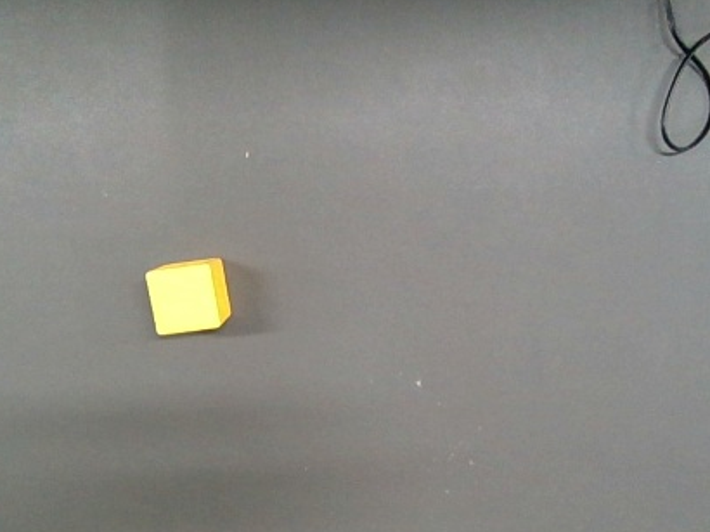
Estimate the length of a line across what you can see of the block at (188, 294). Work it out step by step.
Actual size: about 5.4 cm
Opposite edges: (183, 261), (194, 331)
Size in pixels = sqrt((194 - 183)^2 + (331 - 261)^2) = 71 px
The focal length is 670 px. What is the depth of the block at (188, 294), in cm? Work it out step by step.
Distance from the camera = focal length * actual size / size in pixels = 670 * 5.4 / 71 = 51.0 cm
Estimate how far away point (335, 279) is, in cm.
55.6
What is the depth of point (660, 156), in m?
0.527
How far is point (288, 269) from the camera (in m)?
0.555
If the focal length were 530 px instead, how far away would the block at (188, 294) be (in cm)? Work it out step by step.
Distance from the camera = focal length * actual size / size in pixels = 530 * 5.4 / 71 = 40.3 cm
